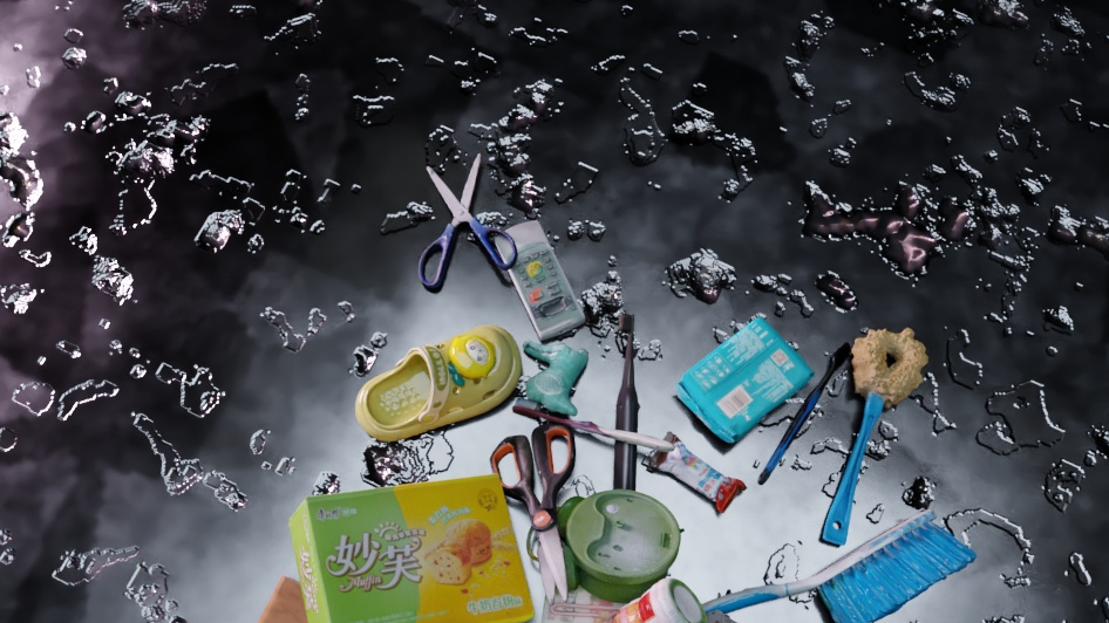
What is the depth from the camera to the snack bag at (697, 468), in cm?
115.7
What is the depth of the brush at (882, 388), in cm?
117.0
